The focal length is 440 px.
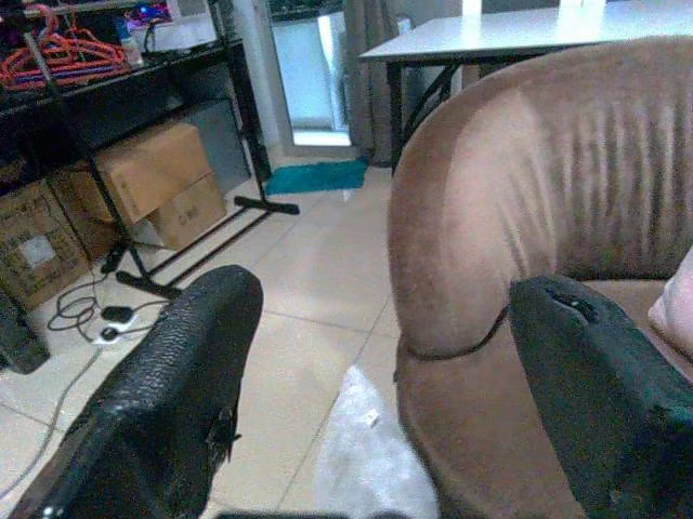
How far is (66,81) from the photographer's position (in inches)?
46.95

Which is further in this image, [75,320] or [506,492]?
[75,320]

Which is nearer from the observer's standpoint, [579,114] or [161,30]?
[579,114]

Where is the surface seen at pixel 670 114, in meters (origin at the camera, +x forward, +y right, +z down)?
(0.682, 0.490, -0.221)

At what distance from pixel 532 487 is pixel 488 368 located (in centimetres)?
17.7

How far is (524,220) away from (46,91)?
1.296 meters

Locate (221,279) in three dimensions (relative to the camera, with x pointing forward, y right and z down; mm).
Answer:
(94, -28, 5)

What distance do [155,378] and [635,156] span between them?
0.806 m

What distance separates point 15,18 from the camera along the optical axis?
1.075 m

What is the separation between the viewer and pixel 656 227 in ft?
2.331

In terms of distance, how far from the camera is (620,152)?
69.4 centimetres

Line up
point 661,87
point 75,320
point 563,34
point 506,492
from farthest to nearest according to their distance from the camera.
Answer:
1. point 75,320
2. point 563,34
3. point 661,87
4. point 506,492

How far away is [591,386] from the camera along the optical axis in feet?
0.226

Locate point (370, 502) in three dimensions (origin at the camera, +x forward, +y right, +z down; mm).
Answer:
(516, 20, 289)

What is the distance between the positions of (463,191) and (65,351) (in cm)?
130.6

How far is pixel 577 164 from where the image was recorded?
27.66 inches

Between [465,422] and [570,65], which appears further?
[570,65]

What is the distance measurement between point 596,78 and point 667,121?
0.415ft

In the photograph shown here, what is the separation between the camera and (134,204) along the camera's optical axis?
4.999ft

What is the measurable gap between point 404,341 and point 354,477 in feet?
0.747

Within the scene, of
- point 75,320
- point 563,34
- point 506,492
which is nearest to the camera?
point 506,492

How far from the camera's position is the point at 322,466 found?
60.4cm

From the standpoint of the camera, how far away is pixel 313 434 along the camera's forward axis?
1003 mm
